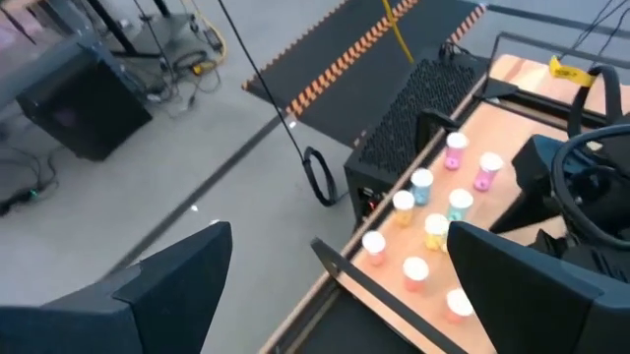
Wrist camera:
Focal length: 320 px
Input: The gripper won't move. Which way, right or left in this image, does the pink bottle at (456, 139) have to travel to get in line with it?
[A] right
[B] left
Output: [B] left
Input: With the pink bottle as the reference, is the white cap at (414, 265) down or up on screen?
[A] up
[B] down
Output: [B] down
Input: Is the white cap at (414, 265) located right or left of the gripper in the camera view?
[A] right
[B] left
Output: [A] right
Input: Would moving the gripper ahead by 800 mm carry its fingertips past the pink bottle?
[A] No
[B] Yes
Output: [B] Yes
